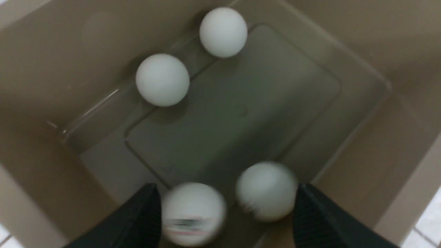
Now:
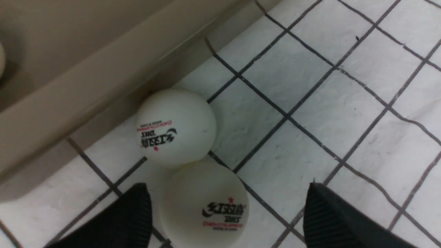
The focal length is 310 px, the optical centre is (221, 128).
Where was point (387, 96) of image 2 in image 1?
out of view
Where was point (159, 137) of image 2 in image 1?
out of view
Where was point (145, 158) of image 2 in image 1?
out of view
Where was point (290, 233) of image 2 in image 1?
out of view
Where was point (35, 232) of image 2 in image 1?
out of view
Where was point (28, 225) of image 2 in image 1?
out of view
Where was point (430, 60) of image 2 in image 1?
out of view
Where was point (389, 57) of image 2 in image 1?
out of view
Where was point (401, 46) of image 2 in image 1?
out of view
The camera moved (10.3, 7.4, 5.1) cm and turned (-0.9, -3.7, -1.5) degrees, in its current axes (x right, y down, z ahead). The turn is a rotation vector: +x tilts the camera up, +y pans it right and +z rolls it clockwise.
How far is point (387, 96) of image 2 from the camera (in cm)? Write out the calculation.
In image 1: out of view, so can't triangulate
Depth ≈ 19.1 cm
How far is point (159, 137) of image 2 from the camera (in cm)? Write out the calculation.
In image 1: out of view, so can't triangulate
Depth ≈ 13.6 cm
